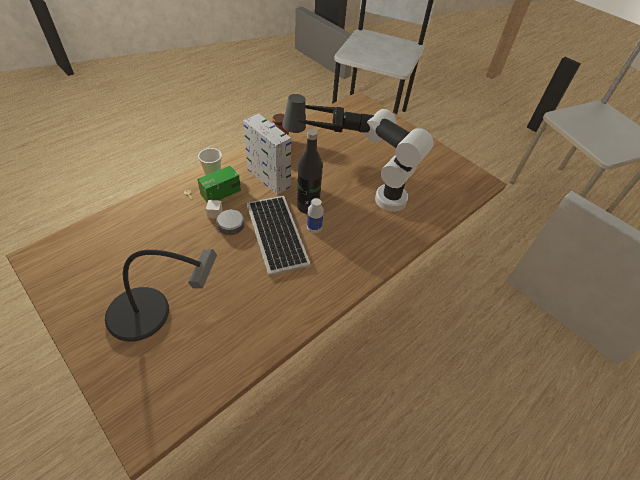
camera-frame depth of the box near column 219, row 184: 4.6 ft
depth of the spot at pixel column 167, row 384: 3.4 ft
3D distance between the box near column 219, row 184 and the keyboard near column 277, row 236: 0.9 ft
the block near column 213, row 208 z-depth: 4.5 ft
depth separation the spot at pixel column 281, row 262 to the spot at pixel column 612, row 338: 1.6 ft
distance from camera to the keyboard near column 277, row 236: 4.4 ft
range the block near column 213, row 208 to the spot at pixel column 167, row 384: 1.8 ft
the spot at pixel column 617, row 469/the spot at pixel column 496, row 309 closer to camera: the spot at pixel column 617, row 469
